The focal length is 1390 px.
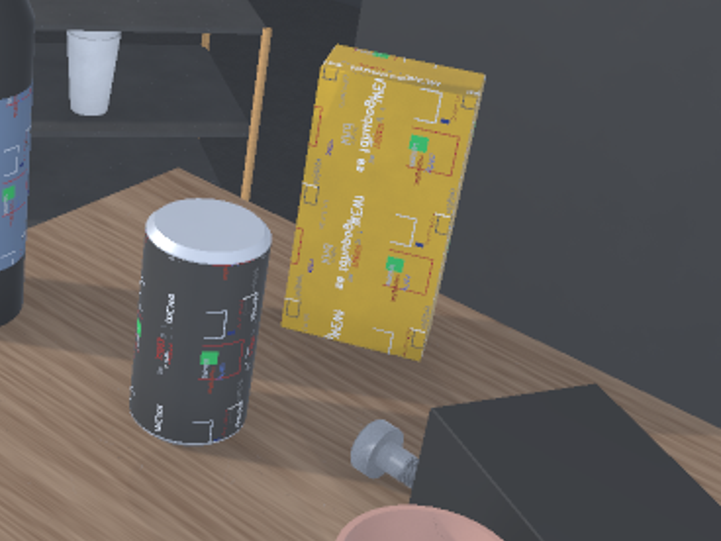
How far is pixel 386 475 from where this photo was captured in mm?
762

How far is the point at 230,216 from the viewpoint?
28.76 inches

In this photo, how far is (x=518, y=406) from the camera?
0.669m

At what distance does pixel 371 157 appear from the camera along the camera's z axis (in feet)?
2.654

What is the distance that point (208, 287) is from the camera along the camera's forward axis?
70.0 cm

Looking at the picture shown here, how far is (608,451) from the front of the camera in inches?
25.57

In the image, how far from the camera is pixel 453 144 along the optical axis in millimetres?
795

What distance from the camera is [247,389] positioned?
0.759 m
